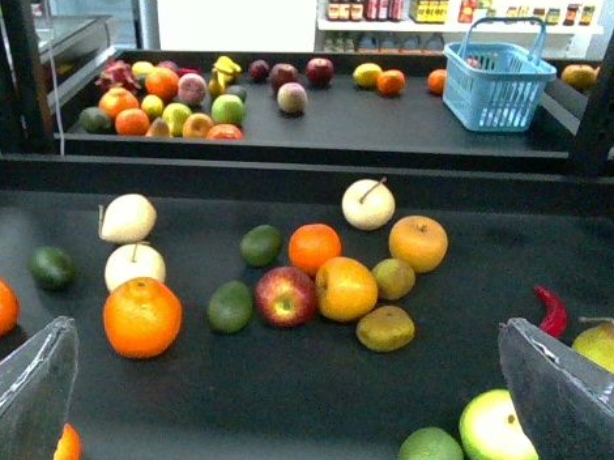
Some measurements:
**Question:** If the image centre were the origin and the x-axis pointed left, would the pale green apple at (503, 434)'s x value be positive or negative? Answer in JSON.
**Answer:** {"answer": "negative"}

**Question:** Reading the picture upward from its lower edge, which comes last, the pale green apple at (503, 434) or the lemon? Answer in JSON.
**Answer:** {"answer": "the lemon"}

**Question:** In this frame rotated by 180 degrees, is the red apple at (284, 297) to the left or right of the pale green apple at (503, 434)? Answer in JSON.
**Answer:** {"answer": "right"}

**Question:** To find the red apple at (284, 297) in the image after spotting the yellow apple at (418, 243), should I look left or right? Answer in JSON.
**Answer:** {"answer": "left"}

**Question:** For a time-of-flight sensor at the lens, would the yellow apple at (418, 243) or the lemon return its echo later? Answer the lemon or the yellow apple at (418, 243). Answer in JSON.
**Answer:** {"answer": "the lemon"}

